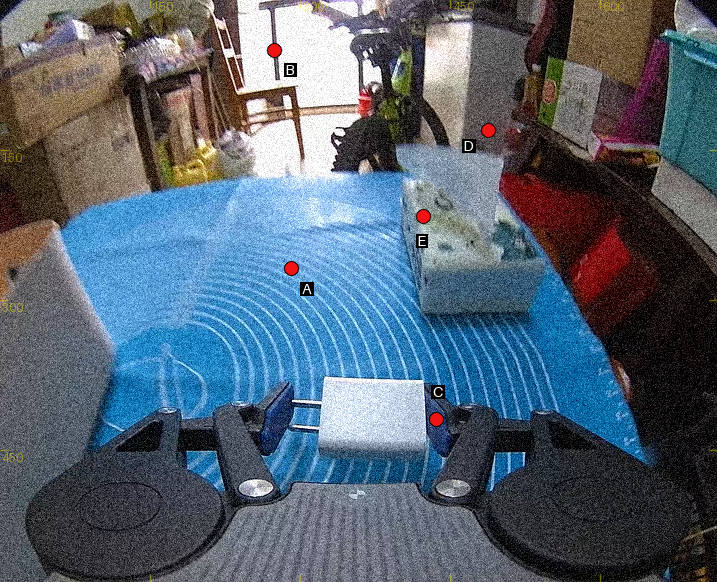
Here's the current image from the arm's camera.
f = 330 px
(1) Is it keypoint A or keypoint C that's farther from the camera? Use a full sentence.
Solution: Between keypoint A and keypoint C, the one lying at greater depth is keypoint A.
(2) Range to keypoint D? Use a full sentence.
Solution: Seen from the camera, keypoint D lies at a depth of 1.087 m.
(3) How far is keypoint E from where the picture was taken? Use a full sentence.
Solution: Keypoint E lies at roughly 0.246 m from the camera.
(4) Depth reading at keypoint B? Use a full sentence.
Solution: The picture puts keypoint B at a depth of 2.084 m.
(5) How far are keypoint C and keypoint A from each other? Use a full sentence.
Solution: As the crow flies, keypoint C to keypoint A is 0.213 m.
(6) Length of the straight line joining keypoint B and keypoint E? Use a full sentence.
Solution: A straight line from keypoint B to keypoint E would be 2.916 m long.
